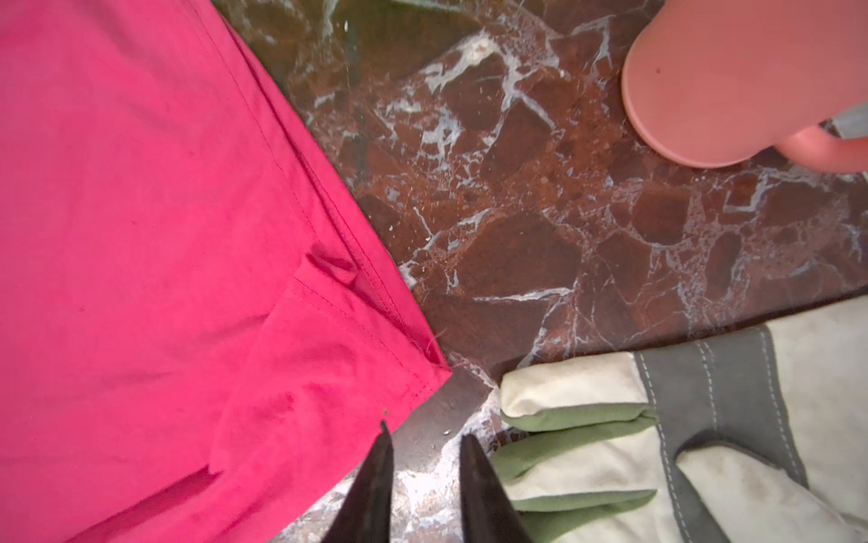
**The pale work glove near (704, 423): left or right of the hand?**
Right

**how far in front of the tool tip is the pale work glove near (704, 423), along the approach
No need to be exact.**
~5 centimeters

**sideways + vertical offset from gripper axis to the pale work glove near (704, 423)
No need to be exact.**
Right: 15 centimeters, then down: 5 centimeters

